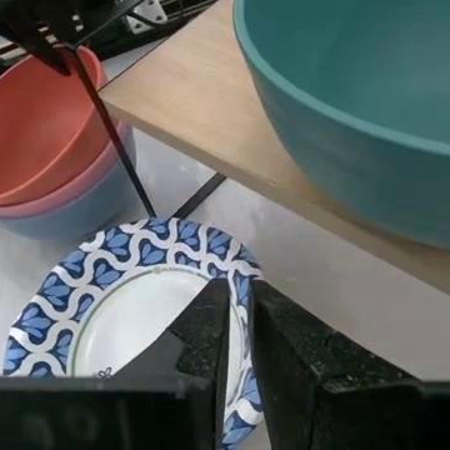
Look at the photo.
Q: Identify whether the pink bowl near (75, 188) is left or right of the gripper in the image.
A: Left.
Q: The top bowl near (34, 135): lateral and vertical shift needed to align the TCP in centimetres?
A: Left 17.3 cm, then up 0.3 cm.
Q: How far must the arm move sideways so the gripper is aligned with the blue bowl near (80, 218) in centimetres?
A: Left 10.9 cm.
Q: How far in front of the tool tip does the pink bowl near (75, 188) sit along the tool axis, ignoring sideways offset in centimetres?
A: Approximately 19.7 cm.
Q: The blue bowl near (80, 218) — how far ahead of the fingertips along the approach axis in centimetres?
A: Approximately 20.9 cm.
Q: how much further forward from the jaw tips to the top bowl near (34, 135)
(Unit: centimetres)
A: Approximately 29.4 cm.
